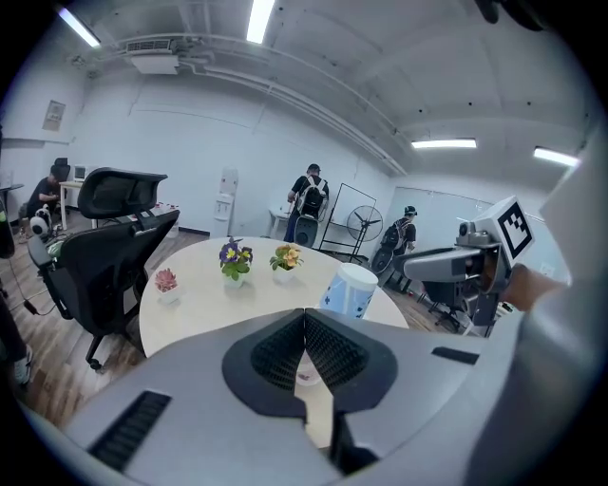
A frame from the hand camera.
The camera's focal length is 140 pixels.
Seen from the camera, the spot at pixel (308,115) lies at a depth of 2.40 meters.
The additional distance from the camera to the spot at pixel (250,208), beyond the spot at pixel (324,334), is 2.50 meters.
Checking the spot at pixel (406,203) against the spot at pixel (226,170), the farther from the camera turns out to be the spot at pixel (406,203).
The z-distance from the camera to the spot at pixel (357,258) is 3.79 meters.
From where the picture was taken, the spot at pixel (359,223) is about 3.09 meters away.
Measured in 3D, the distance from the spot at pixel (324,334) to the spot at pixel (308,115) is 3.52 meters.
